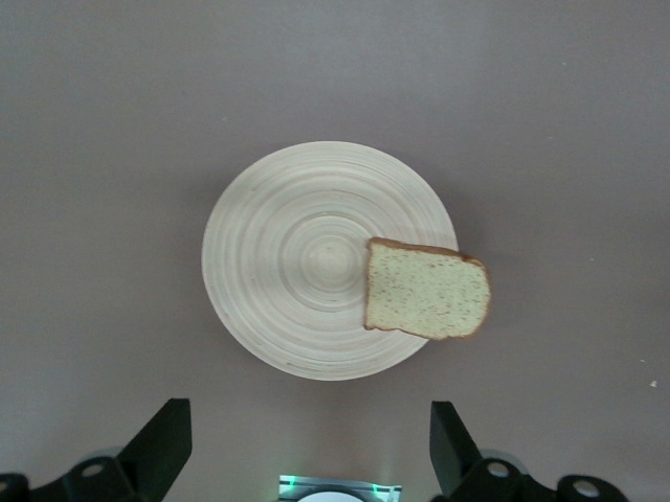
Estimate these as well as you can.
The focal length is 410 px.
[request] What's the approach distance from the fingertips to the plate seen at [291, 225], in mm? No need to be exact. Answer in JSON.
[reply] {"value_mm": 322}
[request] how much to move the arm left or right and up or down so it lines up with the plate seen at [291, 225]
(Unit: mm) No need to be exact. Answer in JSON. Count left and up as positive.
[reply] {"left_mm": 45, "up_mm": 70}
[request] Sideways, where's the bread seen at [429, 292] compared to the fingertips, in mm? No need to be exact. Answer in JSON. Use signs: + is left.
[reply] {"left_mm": -114}
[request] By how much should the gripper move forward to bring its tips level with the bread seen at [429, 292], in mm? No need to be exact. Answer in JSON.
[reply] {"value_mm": 300}
